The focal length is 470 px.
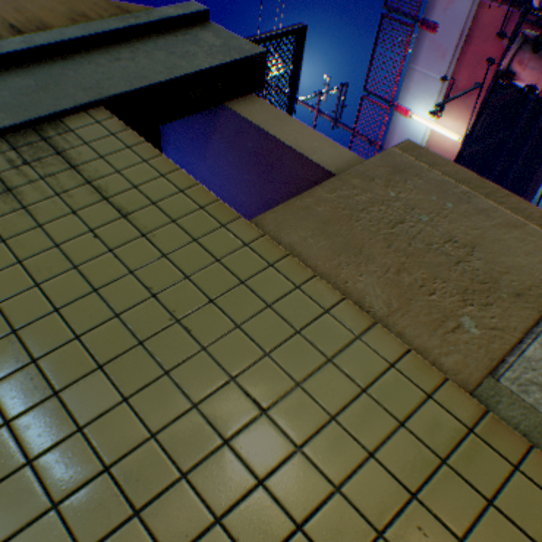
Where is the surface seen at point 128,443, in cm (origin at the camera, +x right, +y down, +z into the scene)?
(-38, 46, 121)

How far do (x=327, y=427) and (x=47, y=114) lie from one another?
196 cm

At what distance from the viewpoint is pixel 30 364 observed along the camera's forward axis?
134 centimetres

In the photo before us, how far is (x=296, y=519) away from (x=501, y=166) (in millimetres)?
18472

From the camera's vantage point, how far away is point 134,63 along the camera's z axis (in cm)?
272

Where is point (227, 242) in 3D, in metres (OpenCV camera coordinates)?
(-0.17, -0.11, 1.79)

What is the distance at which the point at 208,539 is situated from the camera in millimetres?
1070

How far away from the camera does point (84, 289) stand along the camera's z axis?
1.56m

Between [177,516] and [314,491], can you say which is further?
[314,491]

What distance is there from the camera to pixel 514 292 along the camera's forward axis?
5.96ft

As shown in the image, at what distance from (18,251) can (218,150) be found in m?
1.85

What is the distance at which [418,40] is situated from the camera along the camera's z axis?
14.1m

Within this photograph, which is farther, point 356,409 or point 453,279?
point 453,279

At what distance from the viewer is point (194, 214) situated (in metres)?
1.89

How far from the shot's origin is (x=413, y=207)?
7.00ft

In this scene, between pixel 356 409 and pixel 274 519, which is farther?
pixel 356 409

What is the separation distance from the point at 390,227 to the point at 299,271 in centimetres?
54

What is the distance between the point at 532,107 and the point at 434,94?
371cm

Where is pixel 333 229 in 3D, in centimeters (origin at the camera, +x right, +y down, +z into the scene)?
(26, -17, 198)

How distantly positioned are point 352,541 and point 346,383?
0.43 m

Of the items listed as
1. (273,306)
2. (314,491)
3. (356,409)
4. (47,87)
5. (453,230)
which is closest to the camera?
(314,491)

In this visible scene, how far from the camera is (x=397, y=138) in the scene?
16.0 m

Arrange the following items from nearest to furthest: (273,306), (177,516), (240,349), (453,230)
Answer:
(177,516), (240,349), (273,306), (453,230)
